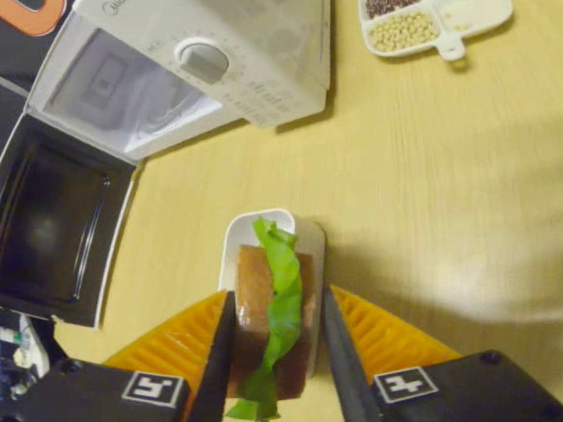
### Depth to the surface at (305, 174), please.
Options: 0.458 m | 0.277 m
0.277 m

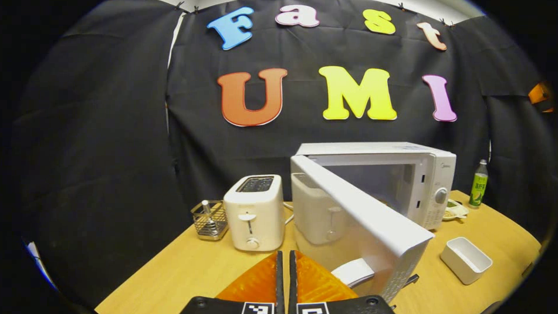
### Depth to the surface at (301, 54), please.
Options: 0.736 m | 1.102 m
0.736 m

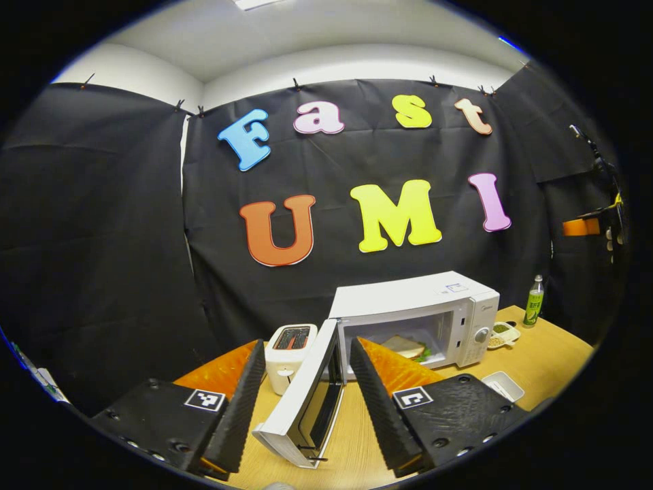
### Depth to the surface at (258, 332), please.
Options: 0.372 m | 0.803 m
0.803 m

